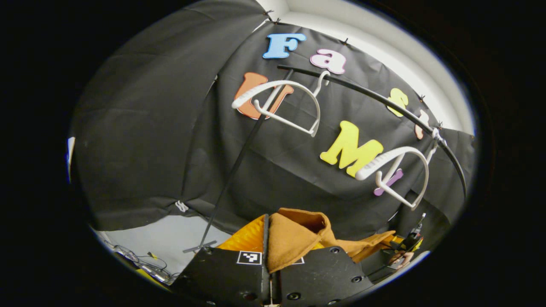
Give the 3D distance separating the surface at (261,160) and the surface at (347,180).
57.2 cm.

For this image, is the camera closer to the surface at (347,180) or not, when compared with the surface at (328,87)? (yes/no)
No.

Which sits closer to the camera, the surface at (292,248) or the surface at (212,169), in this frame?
The surface at (292,248).

